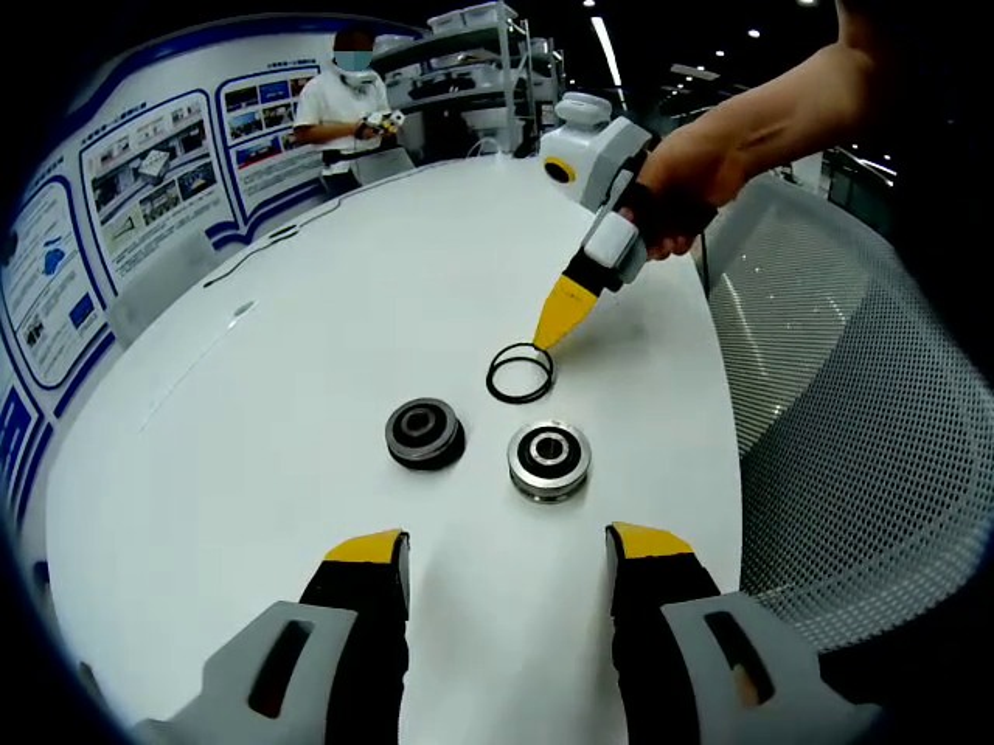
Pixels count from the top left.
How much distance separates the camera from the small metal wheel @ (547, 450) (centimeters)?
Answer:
15.9 centimeters.
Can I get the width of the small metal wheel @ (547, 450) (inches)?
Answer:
1.5 inches.
